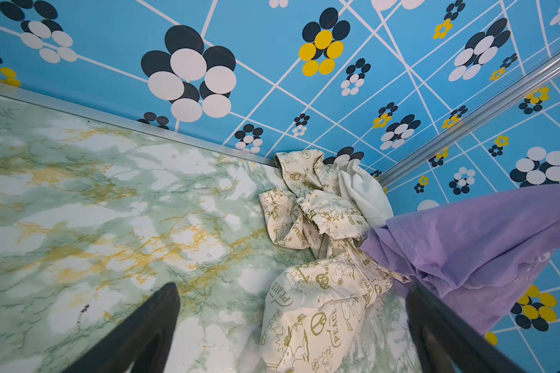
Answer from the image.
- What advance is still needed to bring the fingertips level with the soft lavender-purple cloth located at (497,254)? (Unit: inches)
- Close to 7.3 in.
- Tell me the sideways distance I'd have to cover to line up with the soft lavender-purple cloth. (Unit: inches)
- 12.1 in right or so.
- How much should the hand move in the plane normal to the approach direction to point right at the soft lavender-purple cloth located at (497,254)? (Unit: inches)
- It's 12.1 in right and 7.1 in down.
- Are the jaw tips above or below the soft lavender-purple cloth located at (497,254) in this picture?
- In the picture, the jaw tips are below the soft lavender-purple cloth located at (497,254).
